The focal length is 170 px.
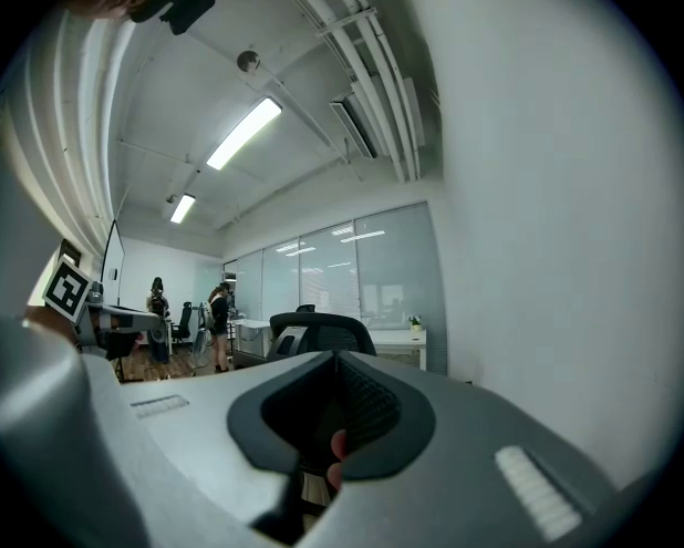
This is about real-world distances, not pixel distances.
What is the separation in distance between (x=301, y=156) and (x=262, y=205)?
179.0 centimetres

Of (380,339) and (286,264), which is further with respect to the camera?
(286,264)

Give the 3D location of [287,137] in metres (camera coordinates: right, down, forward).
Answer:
(-0.754, -1.890, 1.877)

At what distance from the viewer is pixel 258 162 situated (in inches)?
87.08

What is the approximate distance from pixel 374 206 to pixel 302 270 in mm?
1520

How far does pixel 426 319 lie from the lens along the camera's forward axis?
5.904 feet

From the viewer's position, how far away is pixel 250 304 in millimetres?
3336

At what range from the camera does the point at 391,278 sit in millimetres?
2057

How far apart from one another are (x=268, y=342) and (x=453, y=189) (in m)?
3.27

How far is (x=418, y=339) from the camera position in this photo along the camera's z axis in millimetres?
1411

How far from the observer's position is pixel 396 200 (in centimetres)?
211.2

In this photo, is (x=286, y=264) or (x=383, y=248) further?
(x=286, y=264)

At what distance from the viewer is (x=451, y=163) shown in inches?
51.19

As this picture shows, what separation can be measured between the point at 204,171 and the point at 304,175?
179.6cm

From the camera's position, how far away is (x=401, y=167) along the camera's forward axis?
1.82 metres

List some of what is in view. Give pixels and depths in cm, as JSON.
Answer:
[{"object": "chair", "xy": [319, 333], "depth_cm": 38.1}, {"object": "desk", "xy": [401, 338], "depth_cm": 152.9}]

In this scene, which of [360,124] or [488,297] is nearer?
[488,297]

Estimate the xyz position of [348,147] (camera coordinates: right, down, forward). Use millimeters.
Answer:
(92, -1795, 2049)
